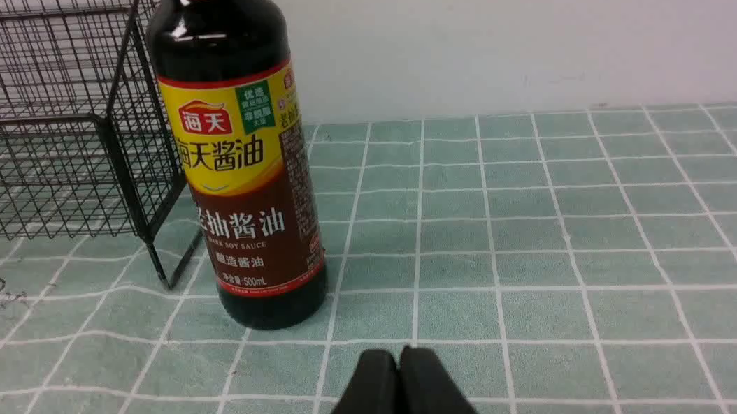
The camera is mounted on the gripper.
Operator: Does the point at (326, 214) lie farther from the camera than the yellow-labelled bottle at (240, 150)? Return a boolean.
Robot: true
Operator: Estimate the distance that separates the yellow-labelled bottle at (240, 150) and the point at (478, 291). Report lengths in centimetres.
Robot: 16.9 cm
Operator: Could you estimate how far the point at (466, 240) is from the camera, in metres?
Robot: 0.413 m
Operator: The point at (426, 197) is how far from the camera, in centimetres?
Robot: 46.5 cm
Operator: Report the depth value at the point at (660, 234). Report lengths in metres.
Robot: 0.399 m
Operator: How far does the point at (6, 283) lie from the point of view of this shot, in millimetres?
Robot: 414 mm
